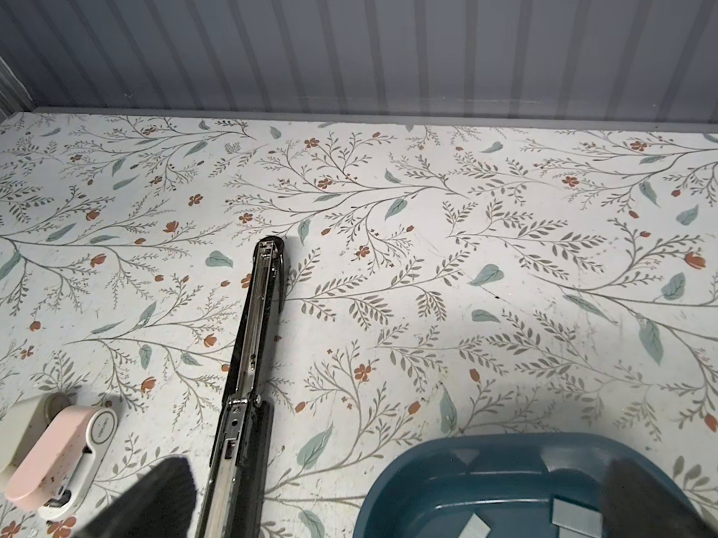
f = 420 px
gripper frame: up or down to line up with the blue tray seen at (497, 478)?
In the gripper's frame, pointing straight at the blue tray seen at (497, 478) requires the gripper to move down.
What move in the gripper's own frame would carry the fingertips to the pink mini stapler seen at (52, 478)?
It's 21.9 cm to the left, 16.1 cm down and 11.6 cm forward in the gripper's frame.
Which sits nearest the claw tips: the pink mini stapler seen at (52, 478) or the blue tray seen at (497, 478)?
The closer one is the blue tray.
